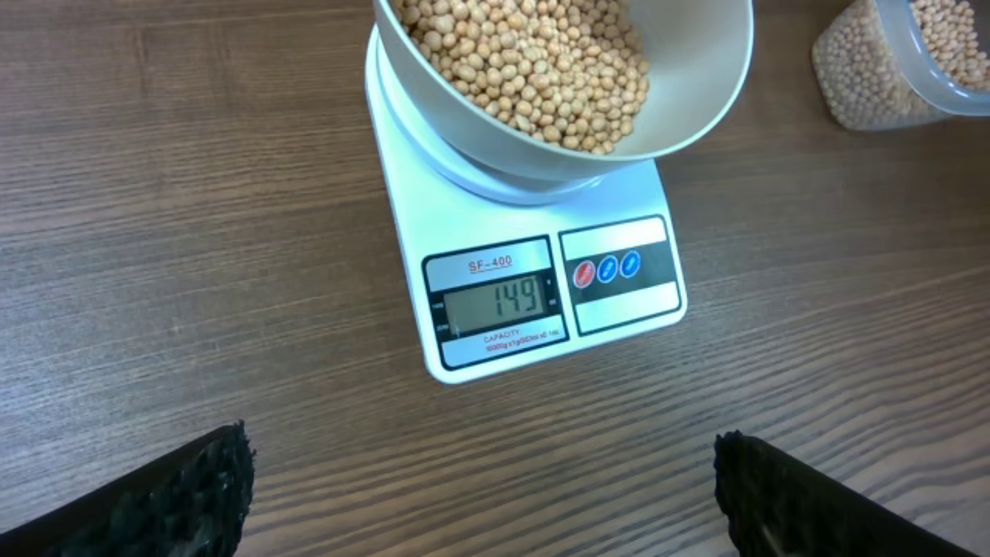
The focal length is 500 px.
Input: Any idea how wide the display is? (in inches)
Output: 0.8
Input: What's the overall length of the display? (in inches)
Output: 1.9
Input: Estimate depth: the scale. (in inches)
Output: 10.1
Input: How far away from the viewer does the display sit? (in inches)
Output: 9.7
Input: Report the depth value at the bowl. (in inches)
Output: 9.4
